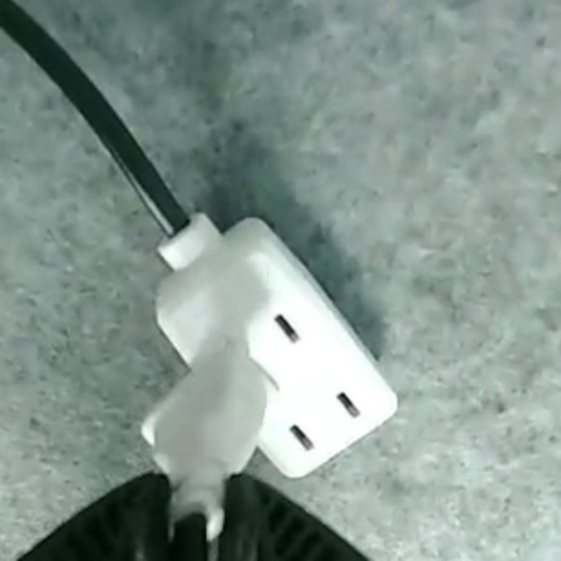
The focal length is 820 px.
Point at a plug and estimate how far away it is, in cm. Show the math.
Position in the image: (234, 289)
Edges: (177, 236), (353, 441)
Size in the image = sqrt((353 - 177)**2 + (441 - 236)**2) = 270 px
Physical size ~ 5.6 cm
Depth = focal length * physical size / size in the image = 820 * 5.6 / 270 = 17.0 cm
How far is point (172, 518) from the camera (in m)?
0.119
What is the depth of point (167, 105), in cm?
16.3
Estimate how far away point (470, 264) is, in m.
0.175
